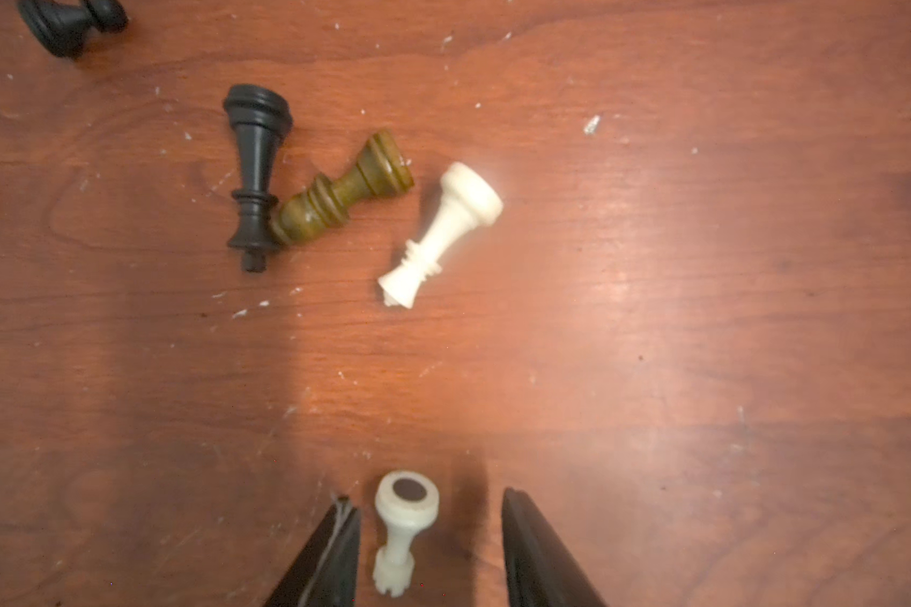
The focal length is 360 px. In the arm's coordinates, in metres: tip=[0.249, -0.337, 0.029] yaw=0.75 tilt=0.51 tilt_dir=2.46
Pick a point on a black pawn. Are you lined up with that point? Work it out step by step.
Black pawn: pixel (61, 23)
Spot straight below the gripper: (441, 470)
Offset right in the picture: about -0.110 m
Offset up in the picture: about 0.128 m
Picture right, in the arm's axes = (cos(yaw), sin(yaw)) = (cos(0.75), sin(0.75)) = (0.732, 0.682)
Picture up, in the arm's axes = (-sin(yaw), cos(yaw)) = (-0.682, 0.732)
Move = offset right * picture right + offset up * picture up = -0.110 * (0.732, 0.682) + 0.128 * (-0.682, 0.732) = (-0.168, 0.019) m
Goal = tip + move = (0.249, -0.337) + (-0.168, 0.019) = (0.081, -0.318) m
Distance to move = sqrt((-0.168)^2 + 0.019^2) = 0.169 m
Lined up (within 0.02 m)? 0.169 >= 0.02, so no
